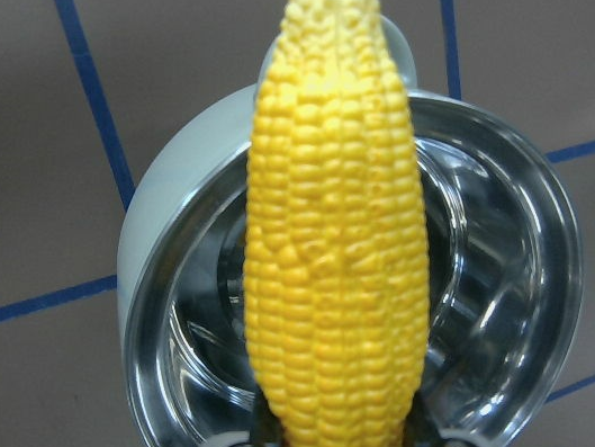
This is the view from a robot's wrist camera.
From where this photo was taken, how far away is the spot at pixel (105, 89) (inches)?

12.1 in

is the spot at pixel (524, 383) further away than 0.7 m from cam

no

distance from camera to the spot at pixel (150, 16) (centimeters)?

30.4 cm

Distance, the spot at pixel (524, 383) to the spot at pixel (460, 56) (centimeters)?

21.9 cm

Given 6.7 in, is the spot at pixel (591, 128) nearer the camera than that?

no

